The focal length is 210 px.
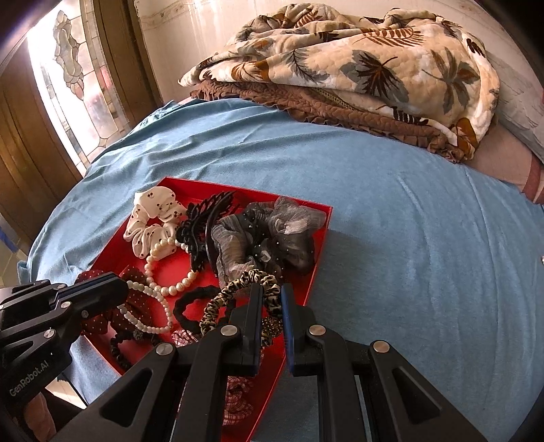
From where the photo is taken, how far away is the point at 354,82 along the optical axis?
0.986ft

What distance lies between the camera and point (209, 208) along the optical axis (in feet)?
0.719

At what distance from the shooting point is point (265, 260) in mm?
168

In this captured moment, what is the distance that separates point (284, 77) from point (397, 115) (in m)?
0.258

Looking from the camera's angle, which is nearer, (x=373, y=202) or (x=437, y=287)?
(x=437, y=287)

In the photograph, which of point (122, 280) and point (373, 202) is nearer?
point (122, 280)

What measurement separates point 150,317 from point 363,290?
21.3cm

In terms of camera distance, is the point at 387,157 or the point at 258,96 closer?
the point at 387,157

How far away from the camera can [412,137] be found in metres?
0.341

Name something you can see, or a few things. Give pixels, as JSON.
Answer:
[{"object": "stained-glass window", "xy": [68, 84]}, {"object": "leopard-print hair tie", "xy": [238, 288]}, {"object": "red tray", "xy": [320, 244]}]

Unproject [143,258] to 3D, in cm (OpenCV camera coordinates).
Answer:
(-14.9, 2.8, 21.7)

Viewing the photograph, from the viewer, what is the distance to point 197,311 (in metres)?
0.179

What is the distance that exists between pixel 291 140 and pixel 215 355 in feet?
1.217

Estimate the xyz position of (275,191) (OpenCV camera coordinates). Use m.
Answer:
(0.009, -0.058, 0.279)

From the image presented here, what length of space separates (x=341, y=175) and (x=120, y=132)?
3.429 feet

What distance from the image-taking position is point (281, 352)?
154 mm

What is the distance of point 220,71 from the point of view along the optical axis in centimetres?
43.7

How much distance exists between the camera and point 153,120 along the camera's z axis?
51.0 cm
